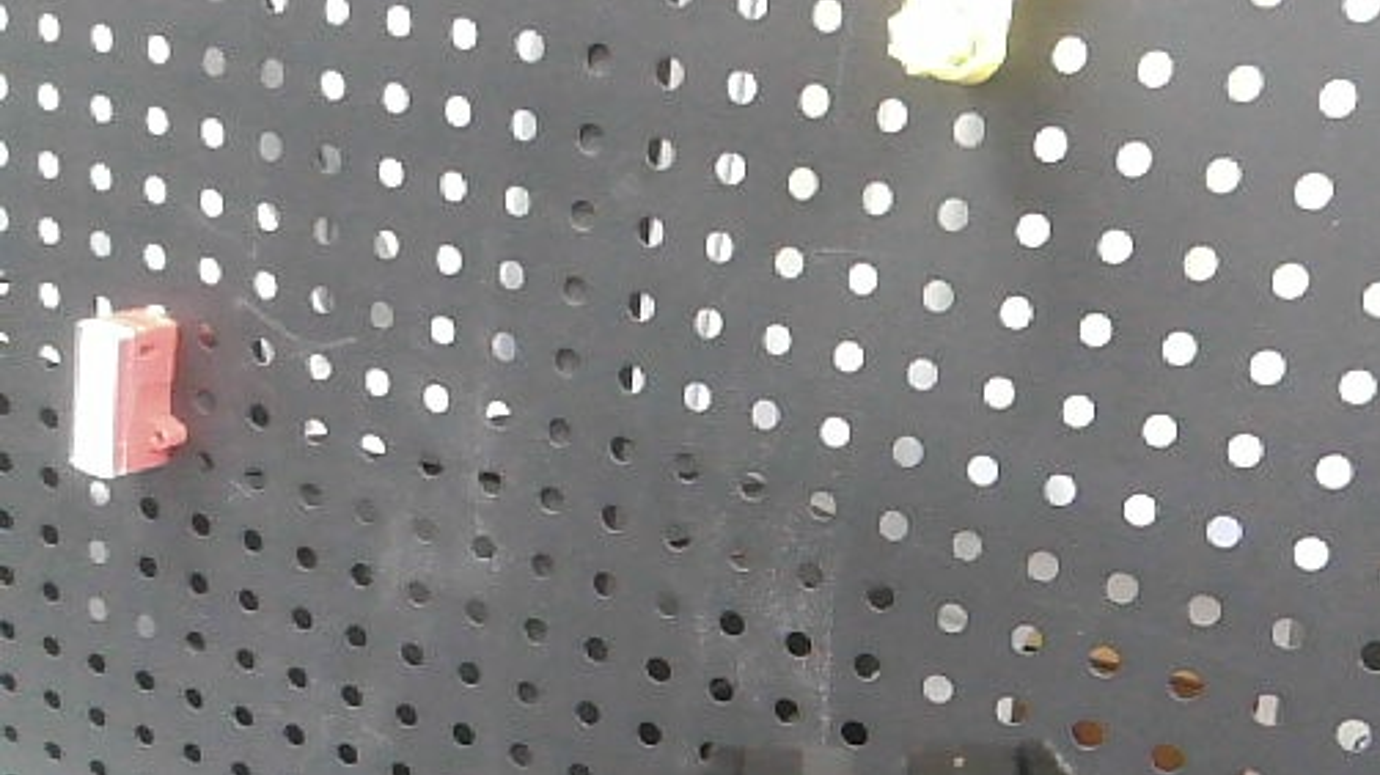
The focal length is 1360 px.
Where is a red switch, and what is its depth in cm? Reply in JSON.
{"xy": [125, 391], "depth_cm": 32.3}
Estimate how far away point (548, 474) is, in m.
0.31
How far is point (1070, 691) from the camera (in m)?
0.28
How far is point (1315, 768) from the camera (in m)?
0.27
